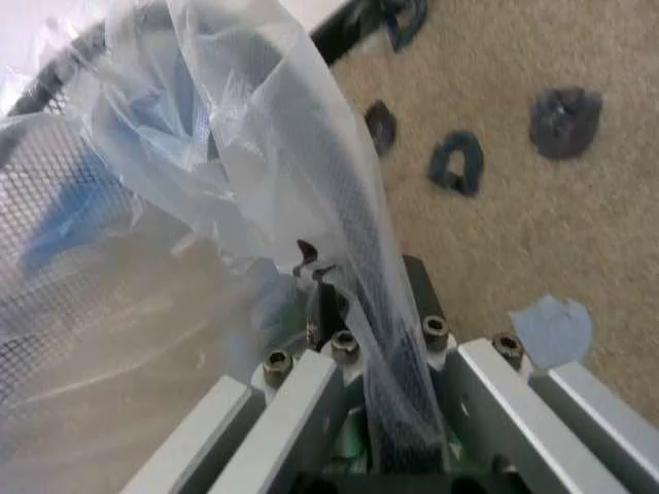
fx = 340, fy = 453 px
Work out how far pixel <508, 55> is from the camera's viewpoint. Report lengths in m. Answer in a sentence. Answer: From where the picture was taken, pixel <508, 55> is about 0.379 m away.
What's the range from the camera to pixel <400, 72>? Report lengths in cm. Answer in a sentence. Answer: In this image, the depth of pixel <400, 72> is roughly 43.5 cm.
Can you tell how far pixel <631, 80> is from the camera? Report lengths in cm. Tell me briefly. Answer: The z-distance from the camera to pixel <631, 80> is 31.9 cm.
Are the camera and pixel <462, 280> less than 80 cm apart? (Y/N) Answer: Y
